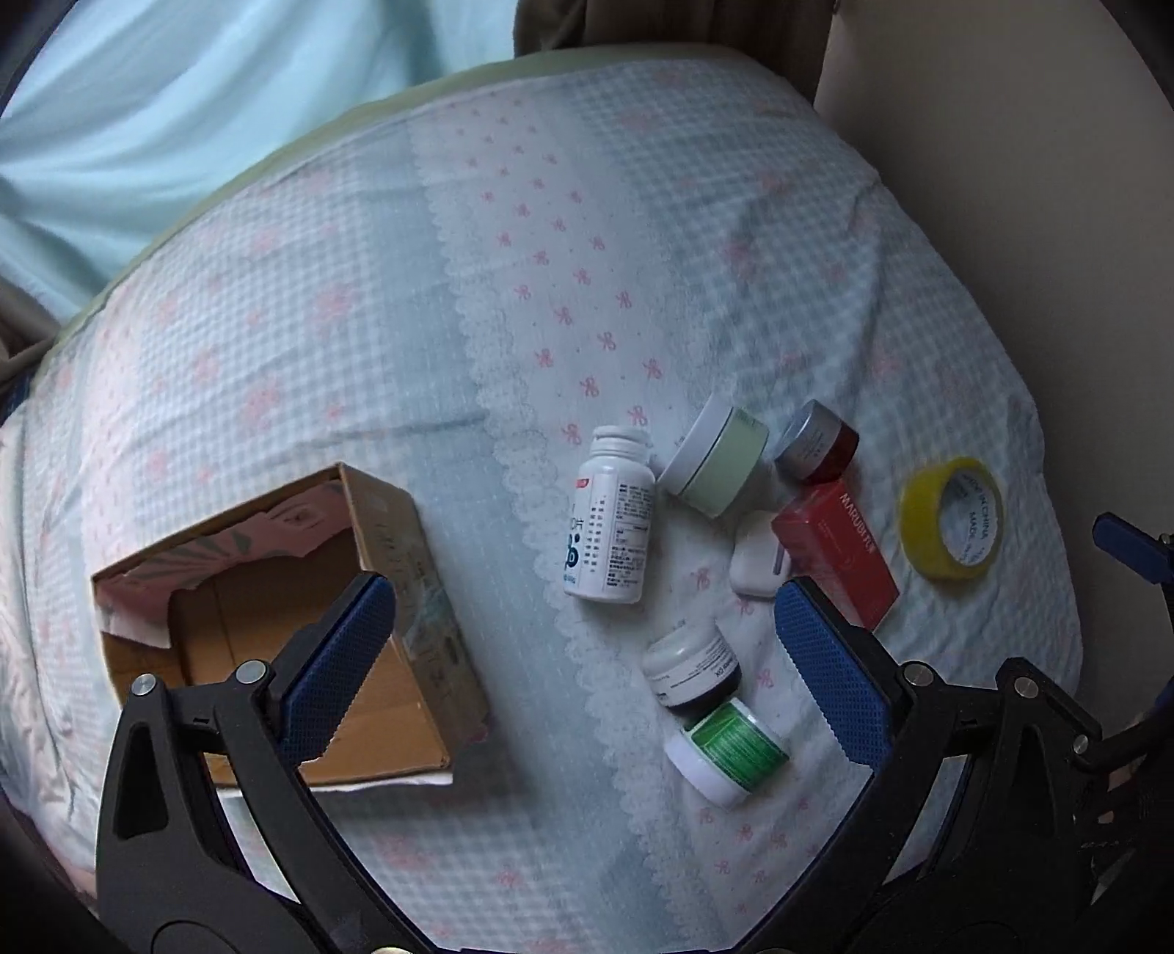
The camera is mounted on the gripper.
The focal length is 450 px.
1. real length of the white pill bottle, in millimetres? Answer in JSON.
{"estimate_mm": 108}
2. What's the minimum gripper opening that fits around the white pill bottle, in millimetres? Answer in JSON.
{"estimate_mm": 49}
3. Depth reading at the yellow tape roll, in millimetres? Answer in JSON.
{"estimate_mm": 285}
